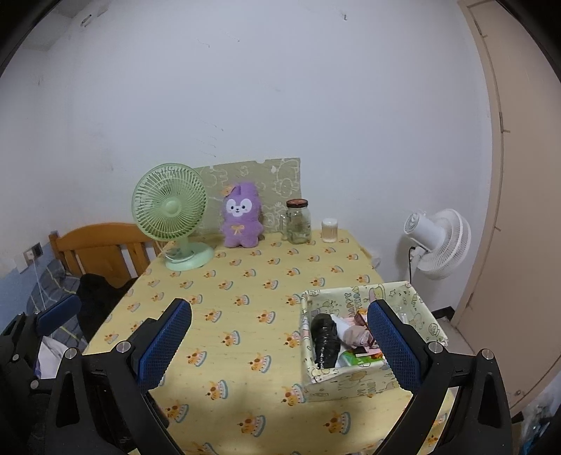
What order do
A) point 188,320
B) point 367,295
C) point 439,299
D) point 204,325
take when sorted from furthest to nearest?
point 439,299
point 204,325
point 367,295
point 188,320

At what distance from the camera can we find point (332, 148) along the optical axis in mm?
715

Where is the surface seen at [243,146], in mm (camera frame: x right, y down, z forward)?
(-123, -330, 709)

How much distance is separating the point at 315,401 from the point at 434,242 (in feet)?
2.310

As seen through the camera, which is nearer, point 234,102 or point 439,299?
point 234,102

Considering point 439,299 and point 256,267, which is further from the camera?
point 439,299

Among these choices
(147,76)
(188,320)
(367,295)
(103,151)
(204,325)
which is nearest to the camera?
(188,320)

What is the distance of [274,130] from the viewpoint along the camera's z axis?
2.256 feet

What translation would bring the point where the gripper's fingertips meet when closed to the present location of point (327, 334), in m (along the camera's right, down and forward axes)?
(0.068, 0.098, 0.153)

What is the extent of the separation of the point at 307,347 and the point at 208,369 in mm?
192

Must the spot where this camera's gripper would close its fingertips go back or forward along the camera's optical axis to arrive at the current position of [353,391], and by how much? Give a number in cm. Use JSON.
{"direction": "forward", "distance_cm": 9.6}

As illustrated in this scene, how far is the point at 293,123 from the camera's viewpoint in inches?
26.66

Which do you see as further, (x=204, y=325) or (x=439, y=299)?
(x=439, y=299)

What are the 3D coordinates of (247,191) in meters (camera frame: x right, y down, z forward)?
(-0.110, -0.167, 0.732)

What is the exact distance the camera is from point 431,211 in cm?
80.4

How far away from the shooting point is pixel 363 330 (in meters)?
0.269

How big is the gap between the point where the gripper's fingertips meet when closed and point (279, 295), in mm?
375

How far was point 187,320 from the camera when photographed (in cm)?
10.3

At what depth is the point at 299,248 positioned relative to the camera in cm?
70.2

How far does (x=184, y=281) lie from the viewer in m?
0.566

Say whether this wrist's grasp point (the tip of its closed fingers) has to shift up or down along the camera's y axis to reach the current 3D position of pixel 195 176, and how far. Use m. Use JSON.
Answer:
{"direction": "up", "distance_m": 0.206}

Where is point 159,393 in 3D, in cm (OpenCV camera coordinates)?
(-19.7, 25.4, 24.9)

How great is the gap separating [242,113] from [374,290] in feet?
2.242

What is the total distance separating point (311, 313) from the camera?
351mm

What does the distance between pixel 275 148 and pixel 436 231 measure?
667 millimetres

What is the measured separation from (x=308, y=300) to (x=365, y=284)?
0.234 meters

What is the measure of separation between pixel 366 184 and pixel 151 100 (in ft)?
2.981
